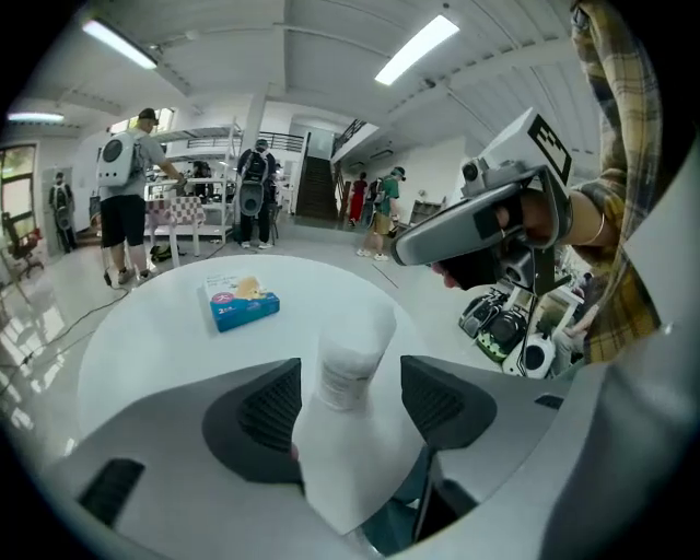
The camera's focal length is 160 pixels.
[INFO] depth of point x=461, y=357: 1.08 m.
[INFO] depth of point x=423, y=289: 2.15 m.
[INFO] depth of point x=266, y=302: 0.21 m.
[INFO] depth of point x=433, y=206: 3.01 m.
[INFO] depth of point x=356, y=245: 3.56 m.
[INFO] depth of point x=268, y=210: 2.16 m.
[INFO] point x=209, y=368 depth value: 0.12 m.
